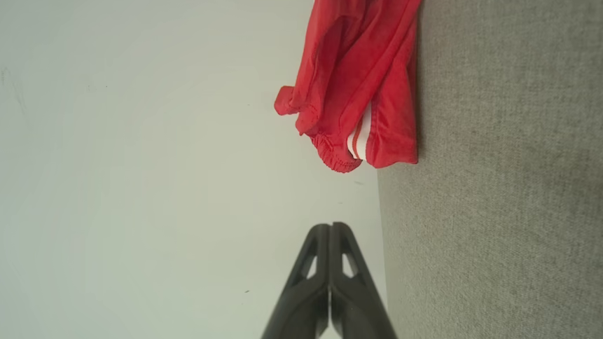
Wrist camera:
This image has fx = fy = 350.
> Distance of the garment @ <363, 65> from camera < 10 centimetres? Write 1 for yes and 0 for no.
0
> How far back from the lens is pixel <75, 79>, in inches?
19.9 inches
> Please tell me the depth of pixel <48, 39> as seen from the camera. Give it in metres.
0.488 metres
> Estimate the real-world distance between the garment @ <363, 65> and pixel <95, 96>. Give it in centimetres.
44.5 centimetres
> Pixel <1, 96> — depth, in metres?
0.510 metres
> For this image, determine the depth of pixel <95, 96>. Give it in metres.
0.513 metres
